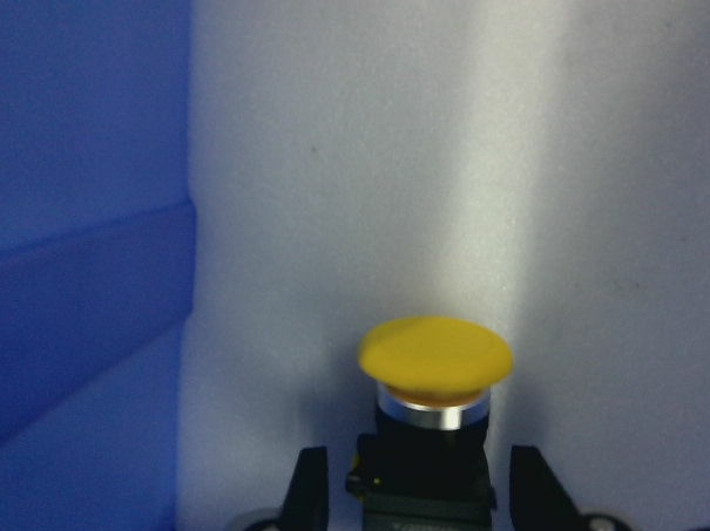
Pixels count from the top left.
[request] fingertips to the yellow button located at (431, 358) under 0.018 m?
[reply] no
